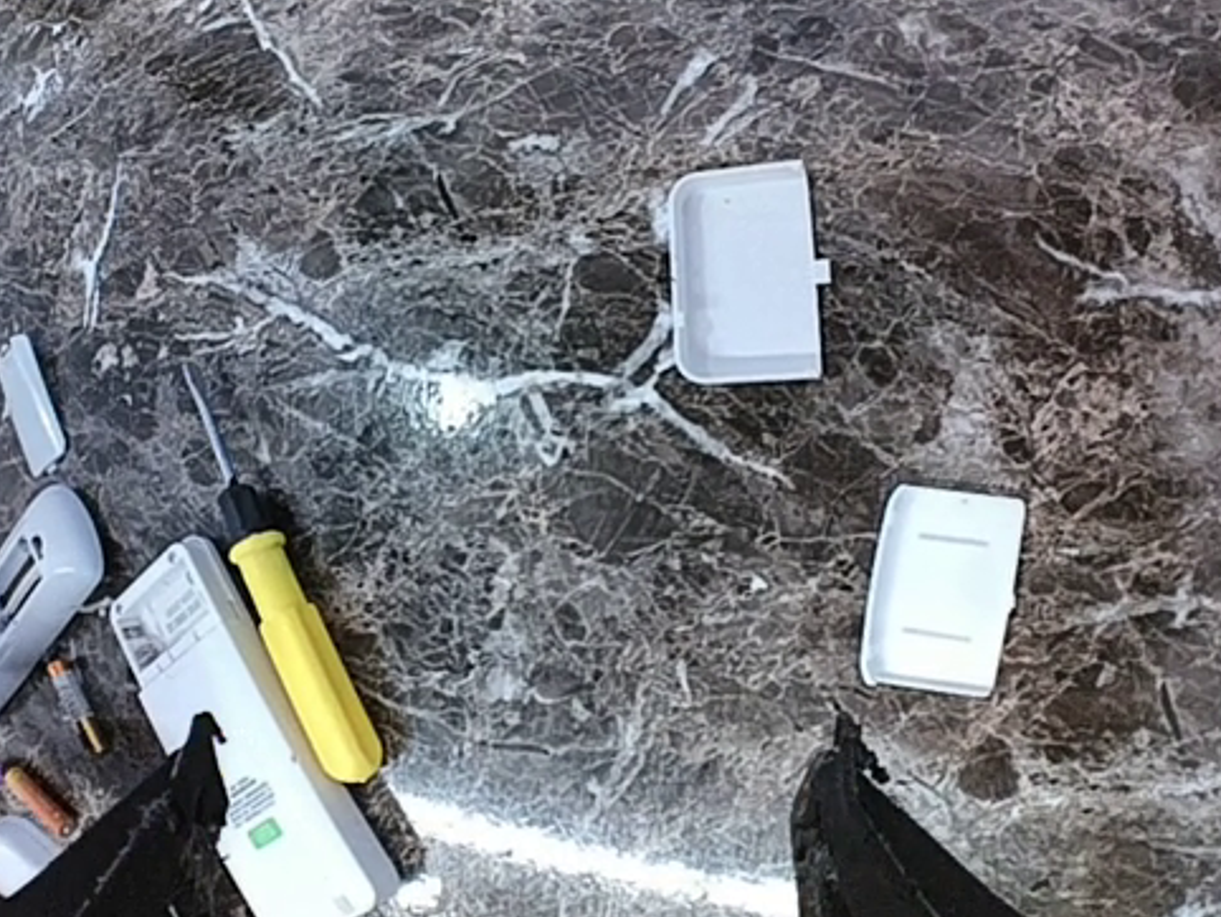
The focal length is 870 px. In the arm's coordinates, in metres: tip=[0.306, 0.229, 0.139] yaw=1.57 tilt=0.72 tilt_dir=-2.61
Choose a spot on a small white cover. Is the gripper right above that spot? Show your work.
Small white cover: pixel (948, 545)
Going straight down, the gripper lands at: (719, 638)
Gap right in the image ≈ 0.058 m
Gap up in the image ≈ 0.022 m
Image right, in the arm's axes = (cos(yaw), sin(yaw)) = (cos(1.57), sin(1.57)) = (0.001, 1.000)
Image up, in the arm's axes = (-sin(yaw), cos(yaw)) = (-1.000, 0.001)
Move = gap right × image right + gap up × image up = 0.058 × (0.001, 1.000) + 0.022 × (-1.000, 0.001) = (-0.022, 0.058) m
New position = tip + move = (0.306, 0.229) + (-0.022, 0.058) = (0.284, 0.287) m
Length of the move = √((-0.022)² + 0.058²) = 0.062 m
Lined up (within 0.02 m)? 0.062 ≥ 0.02, so no
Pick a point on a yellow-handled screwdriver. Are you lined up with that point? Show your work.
Yellow-handled screwdriver: pixel (307, 659)
Going straight down, the gripper lands at: (719, 638)
Gap right in the image ≈ -0.119 m
Gap up in the image ≈ -0.011 m
Image right, in the arm's axes = (cos(yaw), sin(yaw)) = (cos(1.57), sin(1.57)) = (0.001, 1.000)
Image up, in the arm's axes = (-sin(yaw), cos(yaw)) = (-1.000, 0.001)
Move = gap right × image right + gap up × image up = -0.119 × (0.001, 1.000) + (-0.011) × (-1.000, 0.001) = (0.011, -0.119) m
New position = tip + move = (0.306, 0.229) + (0.011, -0.119) = (0.317, 0.110) m
Length of the move = √(0.011² + (-0.119)²) = 0.120 m
Lined up (within 0.02 m)? 0.120 ≥ 0.02, so no
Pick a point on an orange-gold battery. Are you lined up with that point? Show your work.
Orange-gold battery: pixel (54, 816)
Going straight down, the gripper lands at: (719, 638)
Gap right in the image ≈ -0.269 m
Gap up in the image ≈ -0.104 m
Image right, in the arm's axes = (cos(yaw), sin(yaw)) = (cos(1.57), sin(1.57)) = (0.001, 1.000)
Image up, in the arm's axes = (-sin(yaw), cos(yaw)) = (-1.000, 0.001)
Move = gap right × image right + gap up × image up = -0.269 × (0.001, 1.000) + (-0.104) × (-1.000, 0.001) = (0.104, -0.269) m
New position = tip + move = (0.306, 0.229) + (0.104, -0.269) = (0.410, -0.040) m
Length of the move = √(0.104² + (-0.269)²) = 0.288 m
Lined up (within 0.02 m)? 0.288 ≥ 0.02, so no
